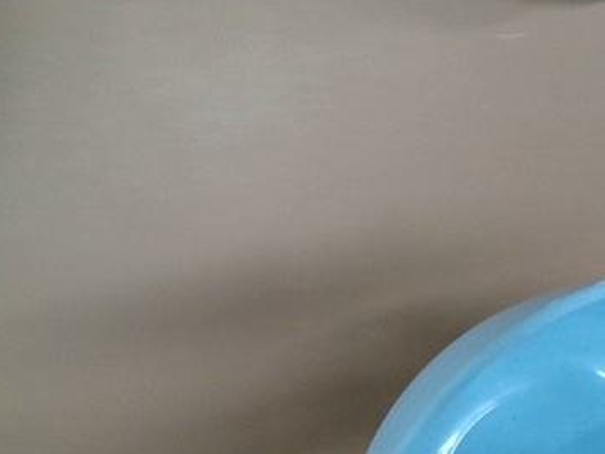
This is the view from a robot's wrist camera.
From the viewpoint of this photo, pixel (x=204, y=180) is 31 centimetres away.
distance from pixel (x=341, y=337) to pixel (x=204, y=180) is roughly 10 centimetres
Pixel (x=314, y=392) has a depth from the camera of 32 centimetres.
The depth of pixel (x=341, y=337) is 32 centimetres.
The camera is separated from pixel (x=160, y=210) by 31 centimetres.
